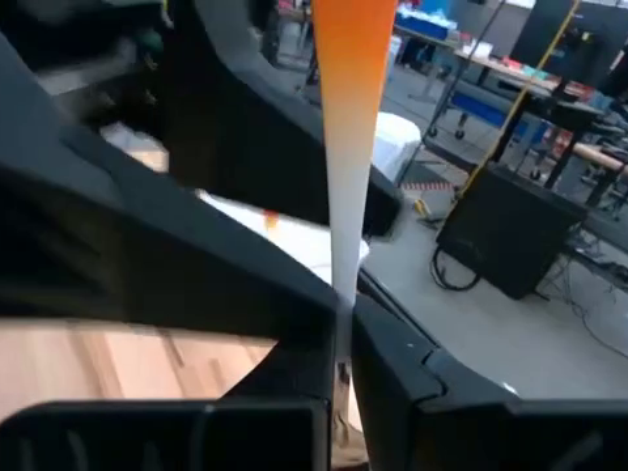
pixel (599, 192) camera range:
241.9cm
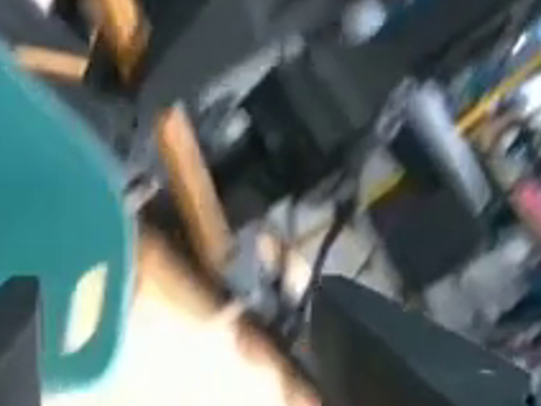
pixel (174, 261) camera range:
56.8cm
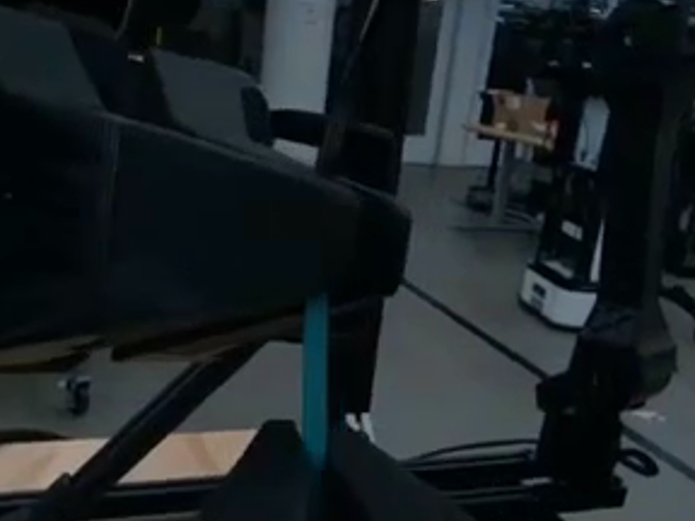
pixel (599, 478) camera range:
69.3cm
